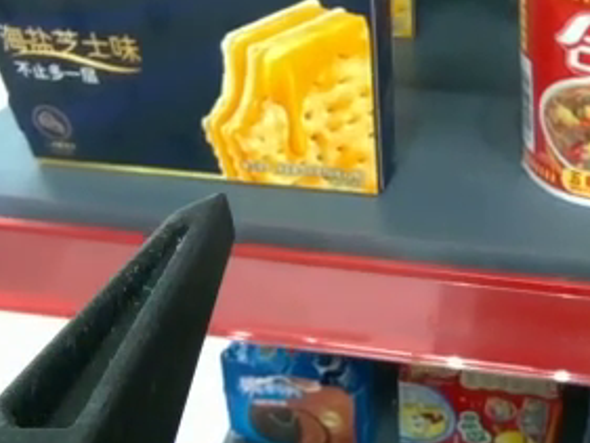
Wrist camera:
What is the distance between the surface at (234, 322) and the surface at (462, 427), measured point to point?
A. 17.1 inches
B. 7.9 inches
C. 5.4 inches
D. 11.6 inches

A. 17.1 inches

How far is the surface at (349, 318) from the surface at (227, 156)?
A. 4.2 inches
B. 2.6 inches

A. 4.2 inches

what depth is the surface at (244, 78) at
A. 96.7 inches
B. 26.0 inches
C. 13.5 inches
D. 50.1 inches

C. 13.5 inches

Range to the surface at (234, 322)?
A. 14.0 inches
B. 3.0 inches
C. 30.2 inches
D. 6.5 inches

A. 14.0 inches

